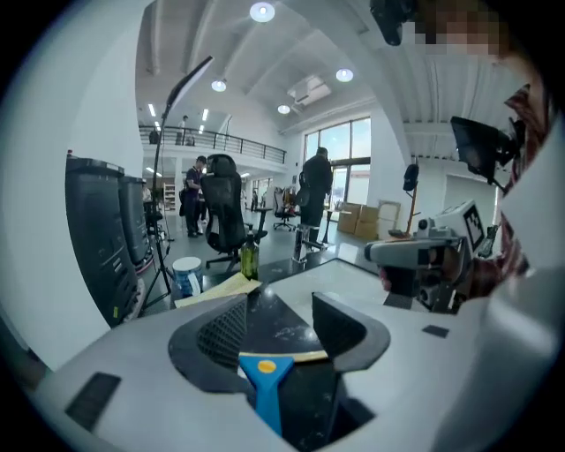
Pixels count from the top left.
How far back from the lens is the spot at (x=250, y=116)? Use a full sentence.
From where the picture was taken, the spot at (x=250, y=116) is about 500.9 centimetres away.
How distant is the spot at (x=218, y=241) from the spot at (x=220, y=240)? Use a full sentence.
A straight line from the spot at (x=220, y=240) to the spot at (x=218, y=241) would be 2.7 centimetres long.
Pick the nearer of the spot at (x=220, y=240) and the spot at (x=195, y=244). Use a full sentence.
For the spot at (x=220, y=240) versus the spot at (x=195, y=244), closer to the camera is the spot at (x=220, y=240).
Depth order question: does the spot at (x=218, y=241) come after the spot at (x=287, y=234) going away from the camera? Reply YES or NO.
NO
What's the additional depth of the spot at (x=377, y=248) compared with the spot at (x=341, y=321)? Use a full sentence.
The spot at (x=377, y=248) is more remote from the camera than the spot at (x=341, y=321) by 7.2 centimetres.
